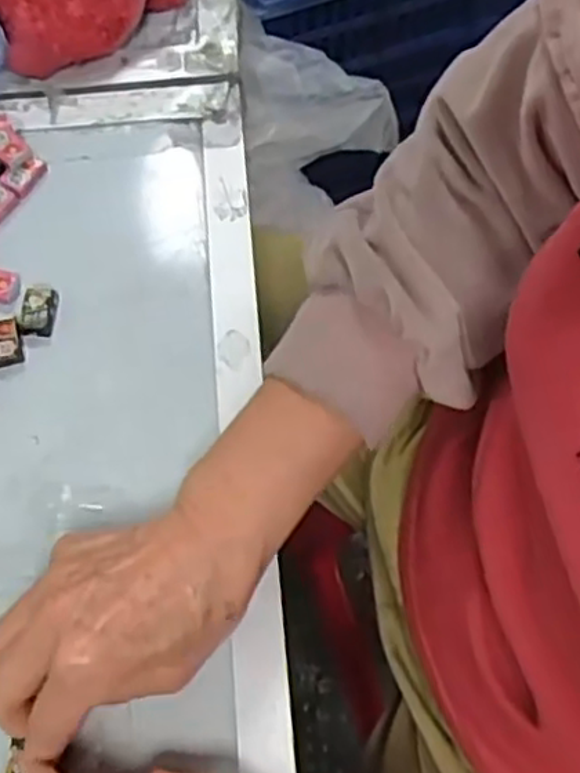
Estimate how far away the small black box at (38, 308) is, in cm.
45.8
